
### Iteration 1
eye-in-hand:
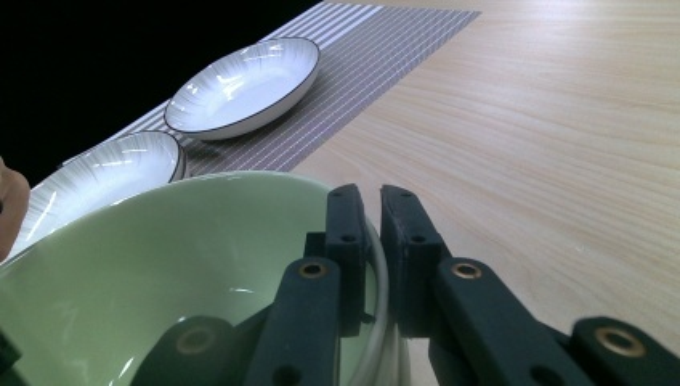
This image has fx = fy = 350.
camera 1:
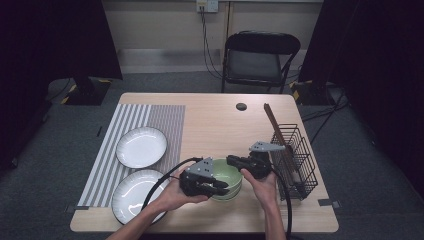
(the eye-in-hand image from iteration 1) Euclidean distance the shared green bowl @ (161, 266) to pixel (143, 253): 1.0 cm

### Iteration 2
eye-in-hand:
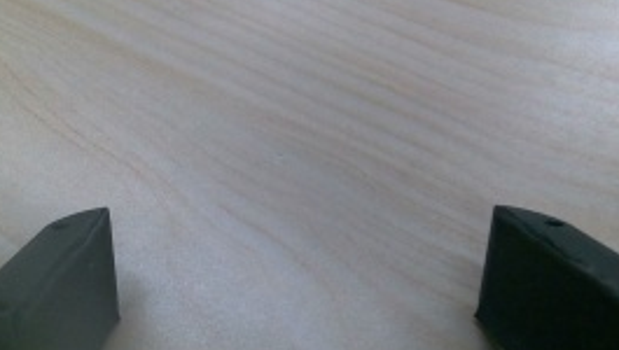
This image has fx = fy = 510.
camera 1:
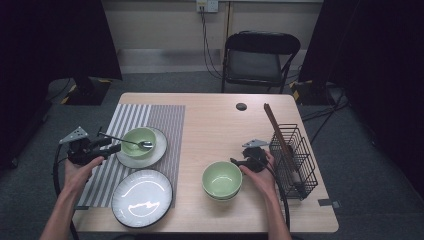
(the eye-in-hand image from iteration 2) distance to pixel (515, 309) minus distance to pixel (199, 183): -3.3 cm
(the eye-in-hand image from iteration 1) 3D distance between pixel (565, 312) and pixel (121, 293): 20.9 cm
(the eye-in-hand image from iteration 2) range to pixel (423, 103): 13.5 cm
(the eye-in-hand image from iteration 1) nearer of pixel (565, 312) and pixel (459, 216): pixel (565, 312)
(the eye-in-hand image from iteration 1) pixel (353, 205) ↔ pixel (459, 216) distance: 13.8 cm
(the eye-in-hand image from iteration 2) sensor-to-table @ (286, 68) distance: 13.8 cm
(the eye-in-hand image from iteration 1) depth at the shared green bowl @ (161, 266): 17.3 cm
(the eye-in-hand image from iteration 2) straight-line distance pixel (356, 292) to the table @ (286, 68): 6.4 cm
